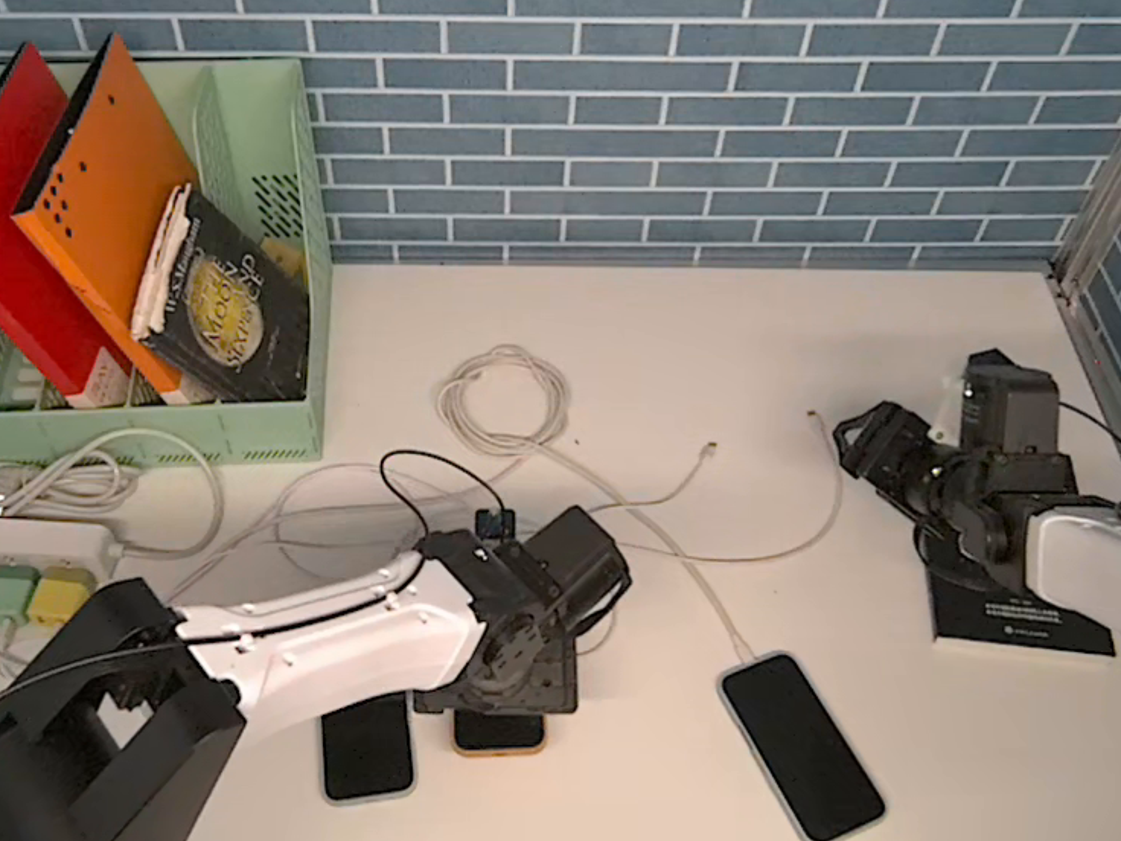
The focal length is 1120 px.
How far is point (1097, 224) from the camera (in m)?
1.21
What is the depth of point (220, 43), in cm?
105.7
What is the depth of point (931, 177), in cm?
118.5
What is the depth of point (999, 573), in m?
0.73
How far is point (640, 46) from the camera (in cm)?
105.6
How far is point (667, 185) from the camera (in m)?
1.18
